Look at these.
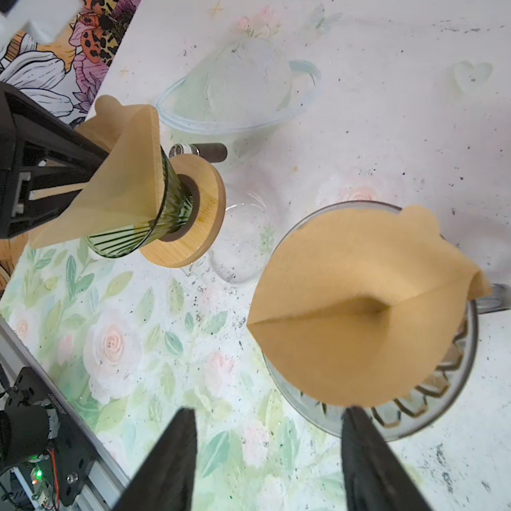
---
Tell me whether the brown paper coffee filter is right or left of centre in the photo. right
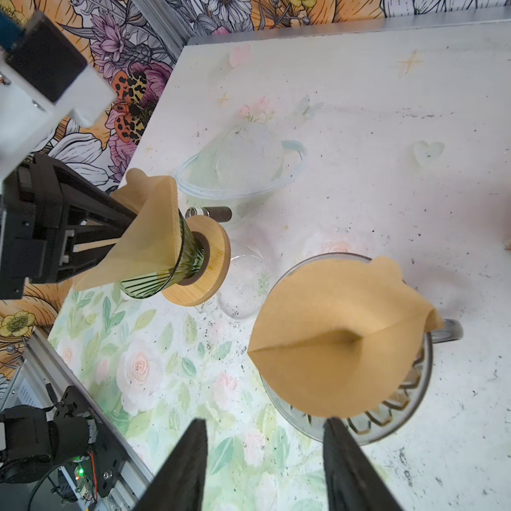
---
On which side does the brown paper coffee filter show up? right
